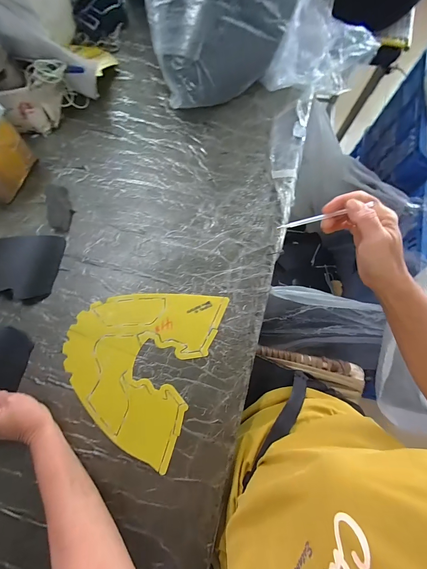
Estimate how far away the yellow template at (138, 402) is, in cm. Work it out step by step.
Opposite edges: (224, 296), (159, 474)
Physical span ≈ 30.0 cm
Apparent span = √((224 − 159)² + (474 − 296)²) = 189 px
Focal length ≈ 270 px
Depth = focal length × physical span ÷ apparent span = 270 × 30.0 ÷ 189 = 42.9 cm
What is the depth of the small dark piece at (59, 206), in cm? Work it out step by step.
Opposite edges: (58, 185), (62, 234)
Physical span ≈ 8.6 cm
Apparent span = √((62 − 58)² + (234 − 185)²) = 49 px
Depth = focal length × physical span ÷ apparent span = 270 × 8.6 ÷ 49 = 47.4 cm
